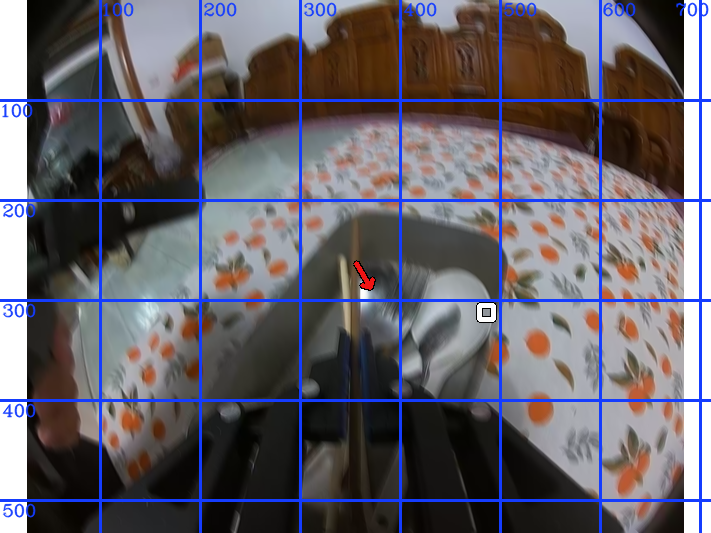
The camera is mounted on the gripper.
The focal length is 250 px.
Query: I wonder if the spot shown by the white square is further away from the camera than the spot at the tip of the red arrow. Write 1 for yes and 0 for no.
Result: 0
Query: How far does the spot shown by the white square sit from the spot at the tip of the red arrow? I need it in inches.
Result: 3
